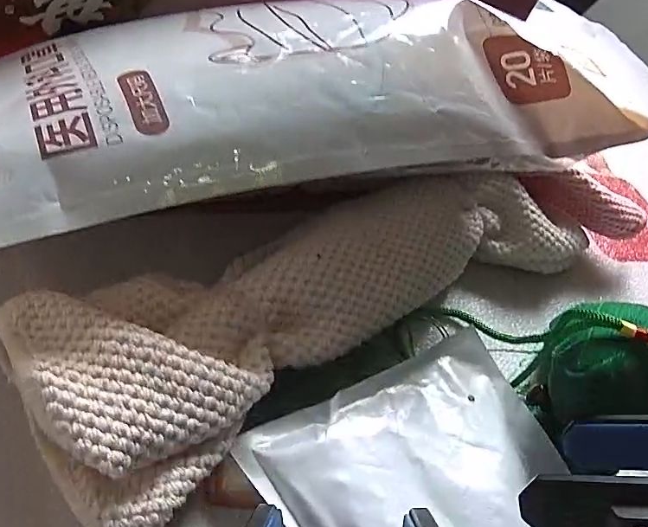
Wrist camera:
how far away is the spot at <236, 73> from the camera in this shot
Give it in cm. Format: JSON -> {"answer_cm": 18.4}
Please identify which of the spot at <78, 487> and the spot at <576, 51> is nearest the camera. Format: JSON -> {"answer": "spot at <78, 487>"}
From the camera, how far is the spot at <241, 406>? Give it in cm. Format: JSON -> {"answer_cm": 17.5}
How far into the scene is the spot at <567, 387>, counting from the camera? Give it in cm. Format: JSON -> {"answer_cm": 20.9}
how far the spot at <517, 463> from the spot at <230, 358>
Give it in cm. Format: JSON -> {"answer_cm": 9.3}
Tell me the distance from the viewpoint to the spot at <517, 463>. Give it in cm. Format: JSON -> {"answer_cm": 18.6}
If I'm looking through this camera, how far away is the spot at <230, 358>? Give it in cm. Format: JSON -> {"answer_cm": 18.6}
